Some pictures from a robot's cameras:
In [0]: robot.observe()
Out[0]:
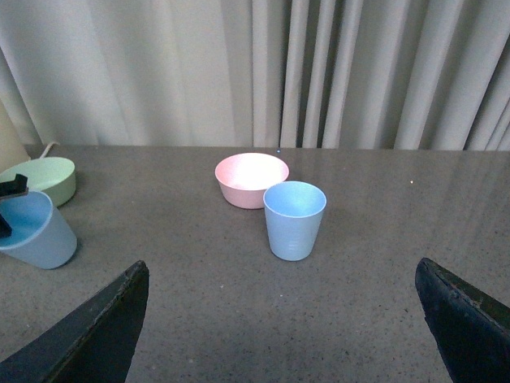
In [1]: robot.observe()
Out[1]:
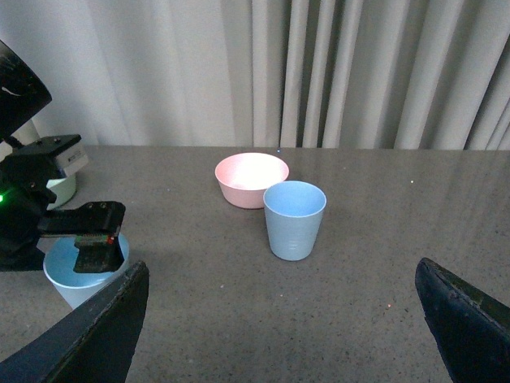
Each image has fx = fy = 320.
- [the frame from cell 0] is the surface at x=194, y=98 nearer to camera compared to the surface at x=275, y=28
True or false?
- False.
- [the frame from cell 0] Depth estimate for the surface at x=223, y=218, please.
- 49.3 centimeters.
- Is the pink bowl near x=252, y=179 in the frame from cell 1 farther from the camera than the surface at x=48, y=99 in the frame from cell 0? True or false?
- False.
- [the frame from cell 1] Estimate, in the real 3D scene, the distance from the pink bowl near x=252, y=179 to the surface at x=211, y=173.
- 8.4 centimeters.
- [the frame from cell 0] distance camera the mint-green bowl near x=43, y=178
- 57.4 centimeters.
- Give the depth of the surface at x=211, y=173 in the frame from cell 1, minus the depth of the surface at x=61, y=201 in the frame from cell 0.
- 8.5 centimeters.
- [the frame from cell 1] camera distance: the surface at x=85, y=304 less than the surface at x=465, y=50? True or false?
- True.
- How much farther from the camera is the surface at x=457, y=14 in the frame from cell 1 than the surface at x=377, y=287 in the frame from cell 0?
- 15.1 centimeters.
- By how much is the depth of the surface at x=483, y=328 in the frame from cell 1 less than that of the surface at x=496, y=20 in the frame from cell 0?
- 46.0 centimeters.
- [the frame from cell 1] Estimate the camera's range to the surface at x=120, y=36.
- 59.6 centimeters.
